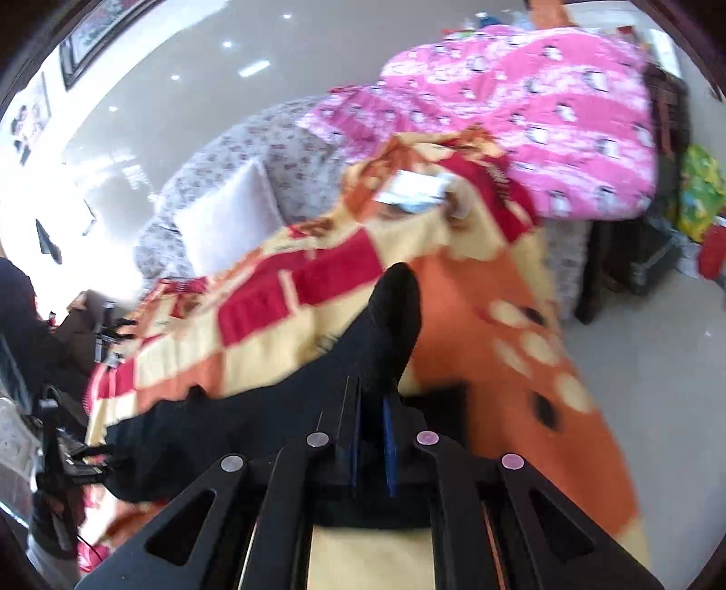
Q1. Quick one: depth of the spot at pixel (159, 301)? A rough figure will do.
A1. Estimated at 80 centimetres.

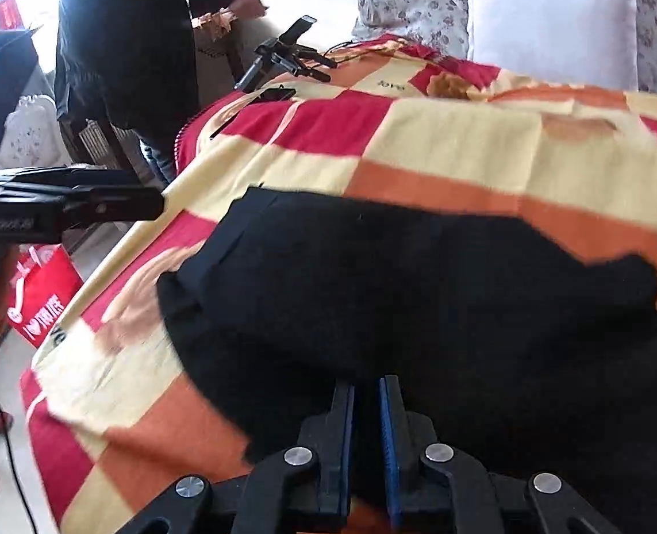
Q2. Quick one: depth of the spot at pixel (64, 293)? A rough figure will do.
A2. Estimated at 110 centimetres.

